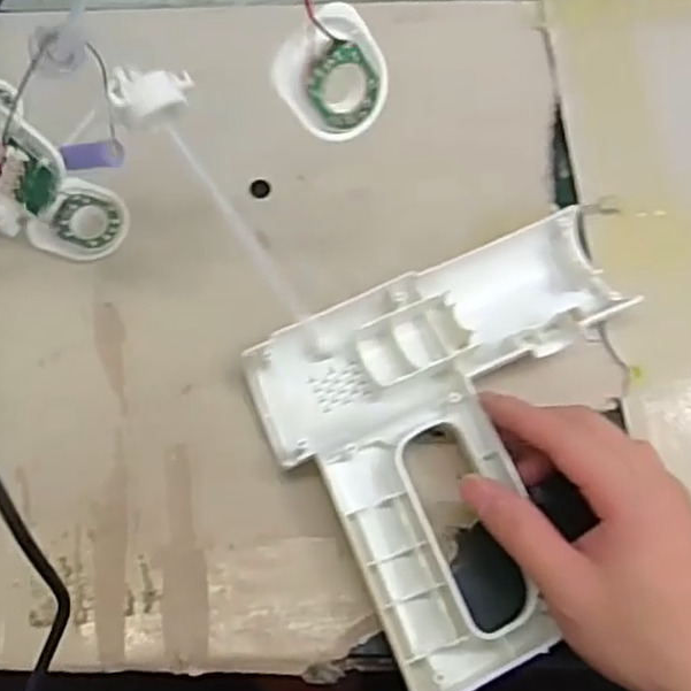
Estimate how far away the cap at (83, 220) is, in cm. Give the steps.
Opposite edges: (25, 221), (129, 221)
Physical size ≈ 6.1 cm
Apparent size = 129 - 25 = 104 px
Focal length ≈ 780 px
Depth = focal length · physical size / apparent size = 780 · 6.1 / 104 = 45.8 cm
